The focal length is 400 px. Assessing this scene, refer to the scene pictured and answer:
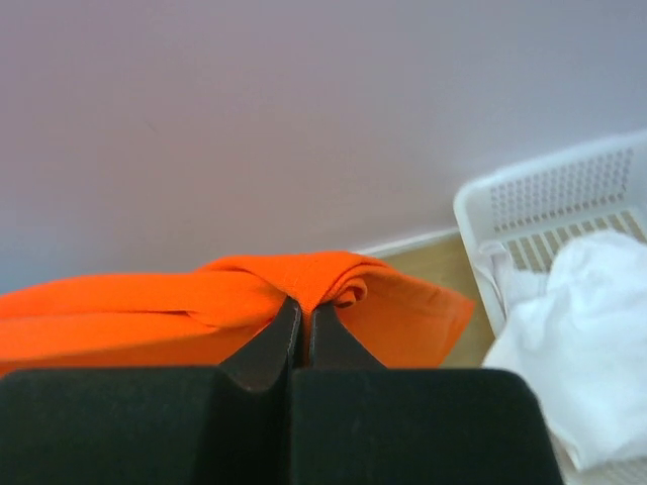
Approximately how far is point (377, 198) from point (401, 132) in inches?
4.46

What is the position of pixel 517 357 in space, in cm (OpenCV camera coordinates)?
(18.6, 11.0, 38.4)

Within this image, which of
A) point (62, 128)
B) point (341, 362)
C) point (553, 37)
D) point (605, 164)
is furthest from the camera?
point (605, 164)

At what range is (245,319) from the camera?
5.84 inches

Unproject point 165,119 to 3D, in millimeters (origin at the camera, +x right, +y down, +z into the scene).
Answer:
(-155, -121, 380)

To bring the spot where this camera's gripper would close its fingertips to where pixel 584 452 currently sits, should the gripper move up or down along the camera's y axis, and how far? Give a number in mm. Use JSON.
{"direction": "down", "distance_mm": 175}

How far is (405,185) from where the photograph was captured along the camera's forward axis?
0.50 metres

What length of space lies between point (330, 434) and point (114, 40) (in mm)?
370

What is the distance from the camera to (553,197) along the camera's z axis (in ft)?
1.66

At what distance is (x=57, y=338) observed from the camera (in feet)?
0.55

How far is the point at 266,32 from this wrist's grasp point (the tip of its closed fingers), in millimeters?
255

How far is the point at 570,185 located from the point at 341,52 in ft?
1.13

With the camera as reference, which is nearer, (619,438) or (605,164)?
(619,438)

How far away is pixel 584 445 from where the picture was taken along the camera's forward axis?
37.2cm

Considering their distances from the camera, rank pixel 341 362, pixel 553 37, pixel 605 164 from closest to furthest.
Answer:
pixel 341 362 < pixel 553 37 < pixel 605 164

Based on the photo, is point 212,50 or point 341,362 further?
point 212,50

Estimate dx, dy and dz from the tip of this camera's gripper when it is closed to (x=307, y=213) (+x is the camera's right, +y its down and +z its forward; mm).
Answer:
(-19, -61, 384)

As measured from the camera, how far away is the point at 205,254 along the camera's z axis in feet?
1.97

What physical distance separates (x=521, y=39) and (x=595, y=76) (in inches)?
4.06

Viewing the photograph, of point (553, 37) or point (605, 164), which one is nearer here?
point (553, 37)

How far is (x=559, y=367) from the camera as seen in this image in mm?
425

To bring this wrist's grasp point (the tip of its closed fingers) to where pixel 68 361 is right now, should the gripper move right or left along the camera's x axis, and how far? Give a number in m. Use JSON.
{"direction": "left", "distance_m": 0.102}

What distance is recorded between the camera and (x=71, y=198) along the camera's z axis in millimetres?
465

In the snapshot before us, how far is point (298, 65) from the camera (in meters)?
0.34

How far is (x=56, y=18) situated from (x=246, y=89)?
0.15 meters

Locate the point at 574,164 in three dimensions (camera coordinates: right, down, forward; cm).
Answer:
(29.7, -9.6, 46.9)

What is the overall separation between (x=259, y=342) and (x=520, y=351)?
14.66 inches
